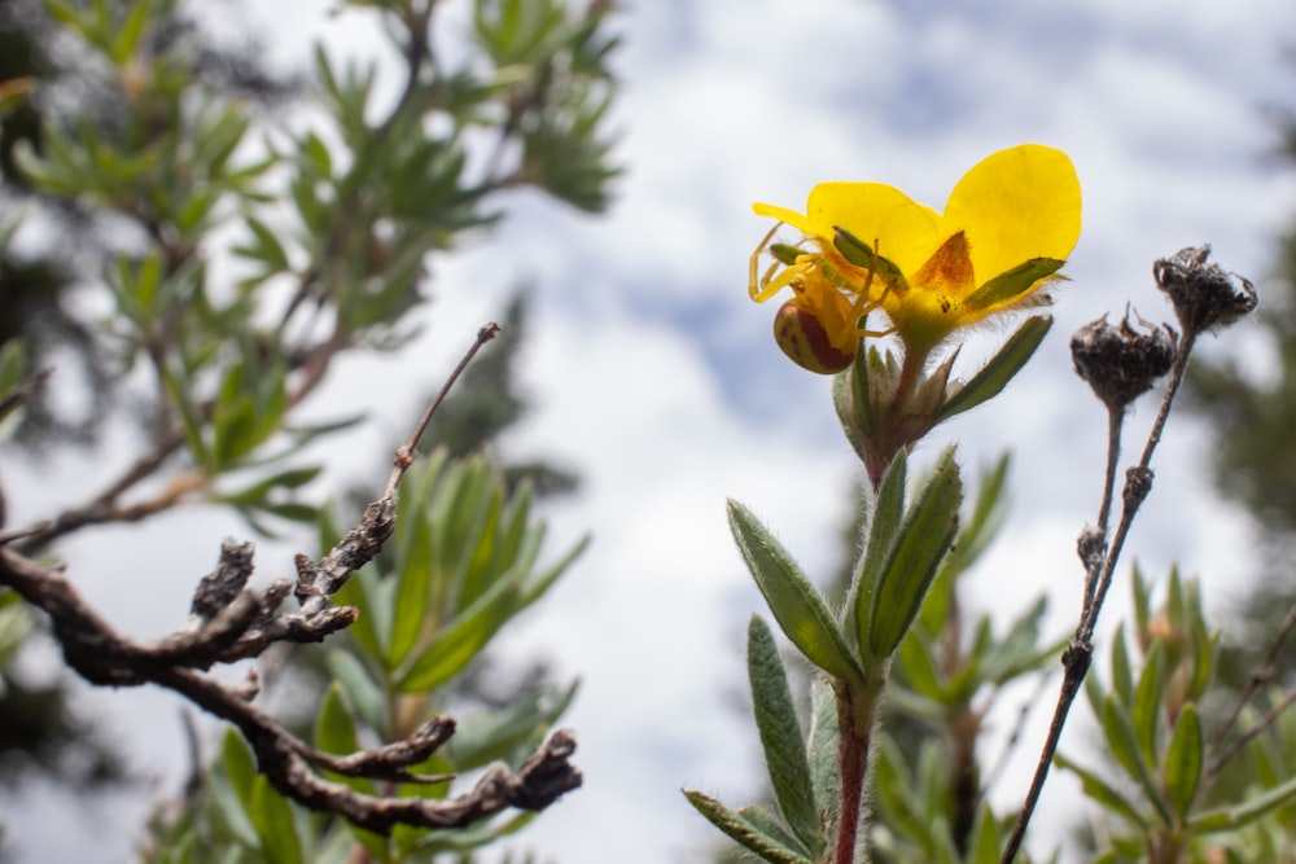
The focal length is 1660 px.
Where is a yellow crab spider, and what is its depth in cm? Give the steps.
Position in the image: (814, 306)
Opposite edges: (761, 241), (854, 358)
Size in pixels = sqrt((854 - 761)**2 + (358 - 241)**2) = 149 px
Physical size ~ 1.1 cm
Distance = focal length * physical size / size in pixels = 1660 * 1.1 / 149 = 12.3 cm
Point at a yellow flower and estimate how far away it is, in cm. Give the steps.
Position in the image: (919, 255)
Opposite edges: (756, 299), (1077, 204)
Size in pixels = sqrt((1077 - 756)**2 + (299 - 204)**2) = 335 px
Physical size ~ 2.4 cm
Distance = focal length * physical size / size in pixels = 1660 * 2.4 / 335 = 11.9 cm
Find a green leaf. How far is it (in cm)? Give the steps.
Position in the image: (780, 735)
Opposite edges: (752, 615), (811, 851)
Size in pixels = sqrt((811 - 752)**2 + (851 - 615)**2) = 243 px
Physical size ~ 1.7 cm
Distance = focal length * physical size / size in pixels = 1660 * 1.7 / 243 = 11.6 cm
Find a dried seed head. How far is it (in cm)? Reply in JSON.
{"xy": [1121, 358], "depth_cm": 11.6}
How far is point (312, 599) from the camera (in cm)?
9.8
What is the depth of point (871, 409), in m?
0.118
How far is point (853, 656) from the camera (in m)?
0.114
